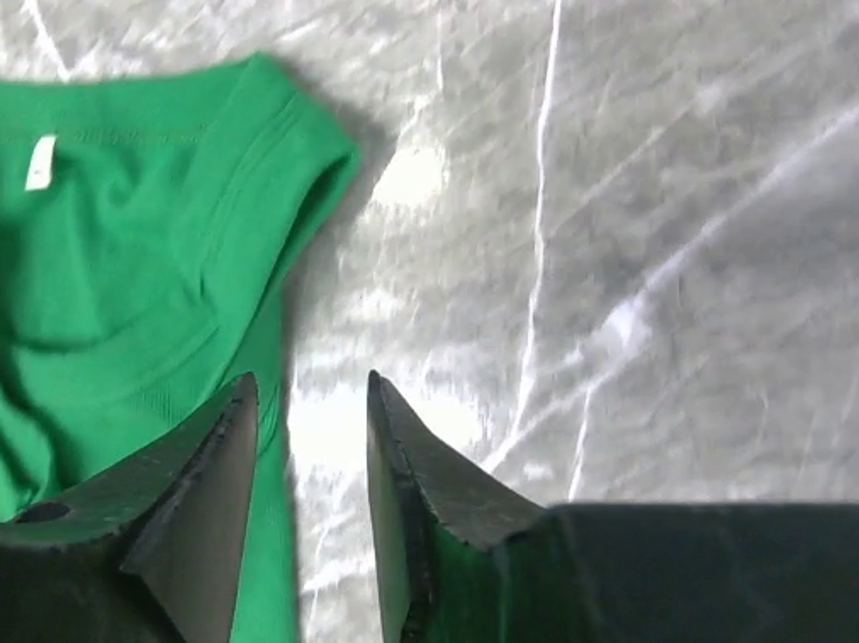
How far the fingers are from the small white tag at 38,180, in cm? Round it. Answer in JSON.
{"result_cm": 15}
How far the fingers are from the green cloth at 72,313, in cm? Round it. Answer in JSON.
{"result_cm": 15}
